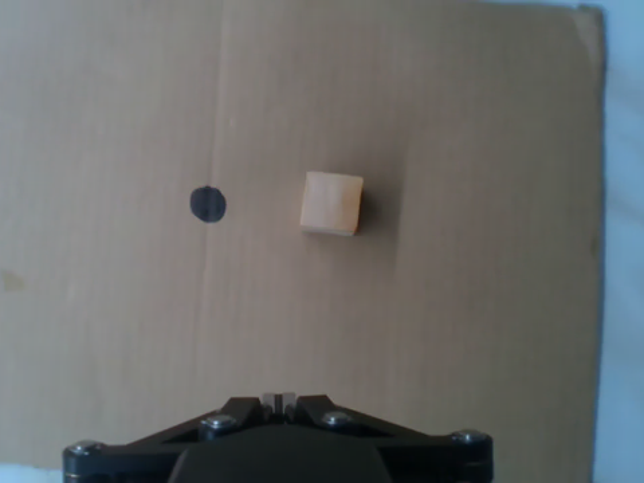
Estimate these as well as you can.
Query: distance between the spot at column 146, row 352 and the spot at column 373, row 212 (meters)?
Result: The distance is about 0.151 metres.
Query: Distance of the block at column 330, row 204 from the lens (meters)?
Result: Roughly 0.323 metres.
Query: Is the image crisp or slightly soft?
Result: Slightly soft
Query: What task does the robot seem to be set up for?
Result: Probably picking up a block
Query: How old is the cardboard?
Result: Can't tell from the photo
